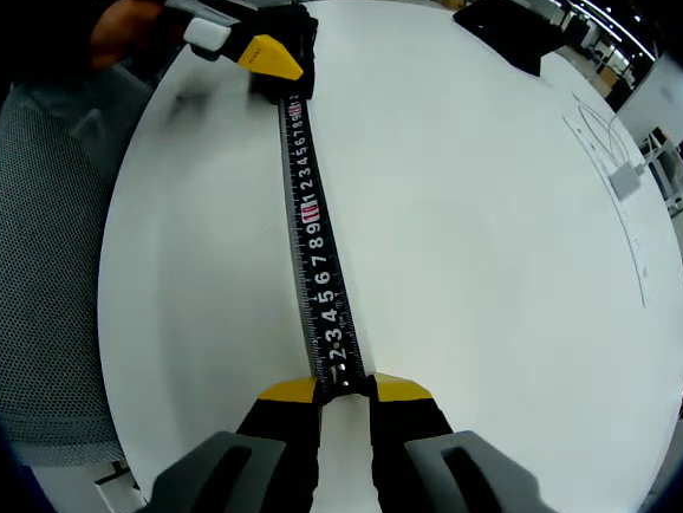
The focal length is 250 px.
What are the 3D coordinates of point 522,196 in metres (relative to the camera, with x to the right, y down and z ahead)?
(0.152, -0.050, 0.166)

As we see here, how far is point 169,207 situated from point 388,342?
180 mm

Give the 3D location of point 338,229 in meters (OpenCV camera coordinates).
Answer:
(-0.002, -0.016, 0.151)

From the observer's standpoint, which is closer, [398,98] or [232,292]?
[232,292]

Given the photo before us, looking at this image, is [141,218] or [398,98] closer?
[141,218]

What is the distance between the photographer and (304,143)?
0.16m

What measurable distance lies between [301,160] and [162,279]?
12.6 cm

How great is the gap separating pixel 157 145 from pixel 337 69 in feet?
0.66

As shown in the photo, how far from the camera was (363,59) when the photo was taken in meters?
0.22

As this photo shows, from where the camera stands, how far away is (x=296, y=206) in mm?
145

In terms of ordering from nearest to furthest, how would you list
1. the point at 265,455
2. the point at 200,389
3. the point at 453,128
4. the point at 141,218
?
the point at 265,455
the point at 200,389
the point at 141,218
the point at 453,128

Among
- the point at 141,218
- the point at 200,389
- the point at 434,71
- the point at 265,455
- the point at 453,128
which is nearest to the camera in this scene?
the point at 265,455

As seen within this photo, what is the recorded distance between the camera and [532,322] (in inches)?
5.28

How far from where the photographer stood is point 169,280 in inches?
5.49

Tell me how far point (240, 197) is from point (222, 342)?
0.311ft

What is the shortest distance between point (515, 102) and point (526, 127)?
0.05 metres

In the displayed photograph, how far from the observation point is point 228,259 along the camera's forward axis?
0.14 meters

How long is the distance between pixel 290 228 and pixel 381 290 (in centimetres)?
6.5

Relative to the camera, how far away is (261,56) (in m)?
0.13

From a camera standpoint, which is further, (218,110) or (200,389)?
(218,110)

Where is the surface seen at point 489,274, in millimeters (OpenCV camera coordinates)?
(97, 12, 144)

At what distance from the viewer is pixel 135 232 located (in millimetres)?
151

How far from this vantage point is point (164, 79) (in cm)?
23.1
